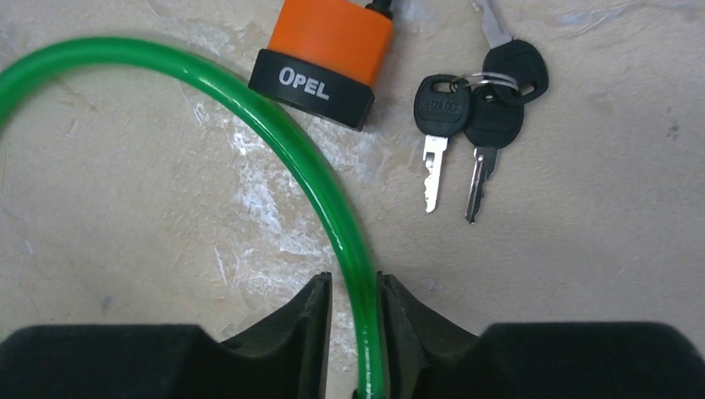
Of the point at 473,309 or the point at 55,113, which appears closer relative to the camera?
the point at 473,309

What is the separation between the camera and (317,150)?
158 millimetres

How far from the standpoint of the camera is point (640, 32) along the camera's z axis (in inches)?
5.09

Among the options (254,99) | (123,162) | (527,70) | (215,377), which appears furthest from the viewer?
(123,162)

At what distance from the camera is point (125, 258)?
0.185 meters

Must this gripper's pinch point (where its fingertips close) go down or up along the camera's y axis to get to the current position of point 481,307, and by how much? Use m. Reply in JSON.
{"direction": "down", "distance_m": 0.018}

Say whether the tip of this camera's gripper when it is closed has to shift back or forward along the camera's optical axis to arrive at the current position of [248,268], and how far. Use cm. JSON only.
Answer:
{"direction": "forward", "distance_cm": 2.5}

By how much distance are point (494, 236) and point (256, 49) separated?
5.08 inches

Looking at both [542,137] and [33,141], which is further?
[33,141]

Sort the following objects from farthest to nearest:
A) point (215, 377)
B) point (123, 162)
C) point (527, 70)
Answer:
point (123, 162)
point (527, 70)
point (215, 377)

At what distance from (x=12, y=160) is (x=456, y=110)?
22.5 centimetres

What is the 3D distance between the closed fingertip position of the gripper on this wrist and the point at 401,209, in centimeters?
3.2

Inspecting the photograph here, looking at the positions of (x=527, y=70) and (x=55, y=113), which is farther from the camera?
(x=55, y=113)

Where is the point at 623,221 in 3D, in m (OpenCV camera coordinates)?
(0.104, 0.007, 0.140)

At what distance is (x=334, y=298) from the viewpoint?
16.7 centimetres

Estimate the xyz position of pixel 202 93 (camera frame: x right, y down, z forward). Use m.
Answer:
(-0.071, -0.050, 0.163)

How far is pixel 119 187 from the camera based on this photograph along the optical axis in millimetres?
179

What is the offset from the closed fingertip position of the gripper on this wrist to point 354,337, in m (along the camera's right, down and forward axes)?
(0.000, 0.036, 0.021)

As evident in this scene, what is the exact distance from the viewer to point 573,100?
137mm

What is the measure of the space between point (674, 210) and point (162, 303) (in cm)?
23.3

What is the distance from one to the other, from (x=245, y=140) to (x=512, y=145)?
0.114 meters

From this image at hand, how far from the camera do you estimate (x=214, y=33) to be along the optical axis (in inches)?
6.21

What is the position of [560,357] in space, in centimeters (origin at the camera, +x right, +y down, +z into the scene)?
(1.8, 1.4, 3.2)

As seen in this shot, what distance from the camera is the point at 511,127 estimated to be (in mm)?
137

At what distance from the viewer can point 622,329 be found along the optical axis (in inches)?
1.33

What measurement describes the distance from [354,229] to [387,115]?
0.050 m

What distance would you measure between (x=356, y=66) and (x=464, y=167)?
5.9 centimetres
